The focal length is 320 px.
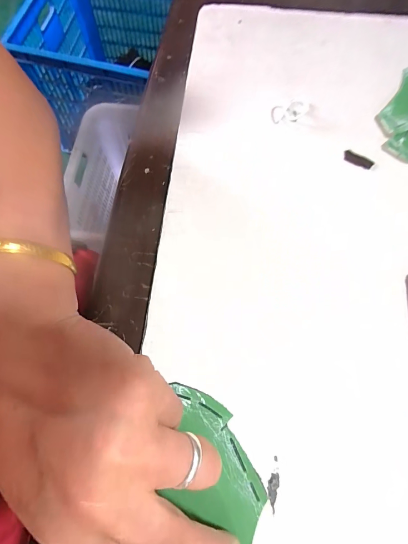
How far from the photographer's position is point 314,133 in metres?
0.272

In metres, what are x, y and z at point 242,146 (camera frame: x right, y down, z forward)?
(0.032, -0.107, 0.274)

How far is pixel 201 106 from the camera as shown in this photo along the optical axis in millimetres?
284

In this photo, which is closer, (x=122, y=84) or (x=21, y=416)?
(x=21, y=416)

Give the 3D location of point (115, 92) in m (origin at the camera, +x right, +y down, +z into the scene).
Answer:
(-0.256, -0.523, 0.934)

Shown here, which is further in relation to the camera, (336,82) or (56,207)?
(336,82)

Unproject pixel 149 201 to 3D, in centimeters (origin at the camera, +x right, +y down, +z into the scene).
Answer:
(-4.4, -5.6, 25.6)

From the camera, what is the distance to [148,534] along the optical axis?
0.408ft

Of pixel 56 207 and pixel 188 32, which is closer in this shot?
pixel 56 207

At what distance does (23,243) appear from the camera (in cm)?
15.5

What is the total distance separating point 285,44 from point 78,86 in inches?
33.04

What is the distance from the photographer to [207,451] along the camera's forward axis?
14.0 cm

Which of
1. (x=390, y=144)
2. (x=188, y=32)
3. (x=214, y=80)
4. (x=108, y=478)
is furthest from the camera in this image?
(x=188, y=32)

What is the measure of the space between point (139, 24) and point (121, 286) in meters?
1.321

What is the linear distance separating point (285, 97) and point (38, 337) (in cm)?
27.2

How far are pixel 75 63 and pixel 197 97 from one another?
2.412 ft

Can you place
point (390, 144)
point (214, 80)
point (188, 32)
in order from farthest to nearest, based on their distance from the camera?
point (188, 32) > point (214, 80) > point (390, 144)

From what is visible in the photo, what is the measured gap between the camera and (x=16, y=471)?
0.122 metres

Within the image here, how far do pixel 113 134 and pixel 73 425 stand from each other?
3.143 ft

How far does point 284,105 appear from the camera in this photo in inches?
11.03

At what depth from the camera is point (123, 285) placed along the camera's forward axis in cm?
22.9

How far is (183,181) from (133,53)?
4.242 feet

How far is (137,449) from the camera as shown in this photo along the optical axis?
12.0 cm
